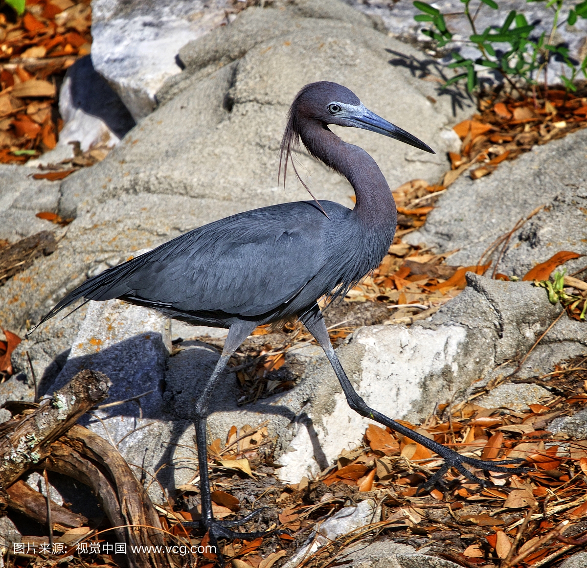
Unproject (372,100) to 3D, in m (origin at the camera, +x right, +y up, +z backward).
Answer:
(0.74, 1.73, -10.70)

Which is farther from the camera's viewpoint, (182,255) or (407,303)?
(407,303)

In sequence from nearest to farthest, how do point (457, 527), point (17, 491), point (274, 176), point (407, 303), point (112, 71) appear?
point (457, 527) → point (17, 491) → point (407, 303) → point (274, 176) → point (112, 71)

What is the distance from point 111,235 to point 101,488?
13.9ft

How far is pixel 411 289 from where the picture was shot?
8641mm

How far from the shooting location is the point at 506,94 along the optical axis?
1162 cm

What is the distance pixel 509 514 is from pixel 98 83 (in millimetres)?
10569

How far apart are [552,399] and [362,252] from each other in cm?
140

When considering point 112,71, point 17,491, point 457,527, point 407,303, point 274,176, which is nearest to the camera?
point 457,527

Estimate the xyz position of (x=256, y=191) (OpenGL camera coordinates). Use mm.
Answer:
(-330, 827, -10172)

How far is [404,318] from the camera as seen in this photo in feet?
25.9

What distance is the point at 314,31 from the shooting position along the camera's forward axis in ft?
36.9

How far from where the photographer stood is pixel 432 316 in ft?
24.4

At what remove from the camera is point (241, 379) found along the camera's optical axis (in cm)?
758

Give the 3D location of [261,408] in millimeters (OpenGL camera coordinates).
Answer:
(-196, -762, -6969)

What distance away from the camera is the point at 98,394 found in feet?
19.0

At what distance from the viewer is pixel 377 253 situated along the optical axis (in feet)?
21.0

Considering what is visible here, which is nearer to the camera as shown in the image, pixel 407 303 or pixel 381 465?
pixel 381 465

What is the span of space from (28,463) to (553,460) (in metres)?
2.67

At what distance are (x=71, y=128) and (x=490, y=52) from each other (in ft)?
19.2

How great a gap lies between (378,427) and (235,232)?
4.67 feet

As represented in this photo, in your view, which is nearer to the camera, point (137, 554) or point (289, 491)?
point (137, 554)

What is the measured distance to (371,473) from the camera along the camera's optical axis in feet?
19.8
